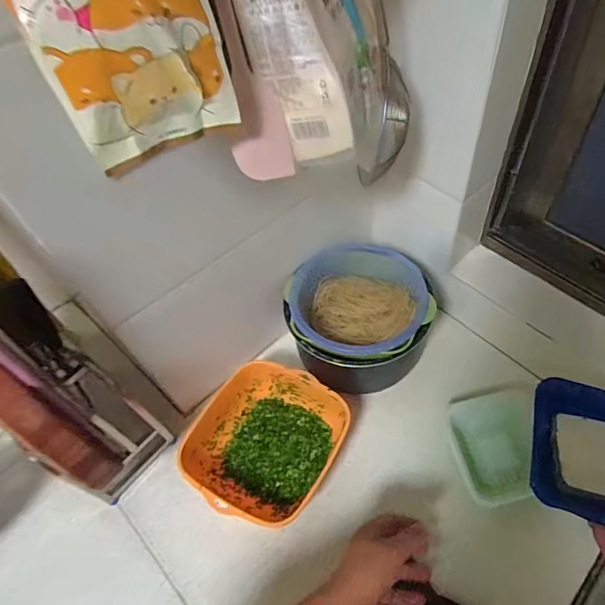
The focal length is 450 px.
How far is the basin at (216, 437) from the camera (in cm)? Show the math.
Endpoints: (313, 376), (217, 511)
Actual size ≈ 24.7 cm
Size in the image = √((313 − 217)² + (511 − 376)²) = 166 px
Distance from the camera = focal length × actual size / size in the image = 450 × 24.7 / 166 = 67.0 cm
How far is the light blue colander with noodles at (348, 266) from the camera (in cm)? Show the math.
Endpoints: (283, 297), (432, 297)
Actual size ≈ 23.5 cm
Size in the image = 432 − 283 = 149 px
Distance from the camera = focal length × actual size / size in the image = 450 × 23.5 / 149 = 71.0 cm
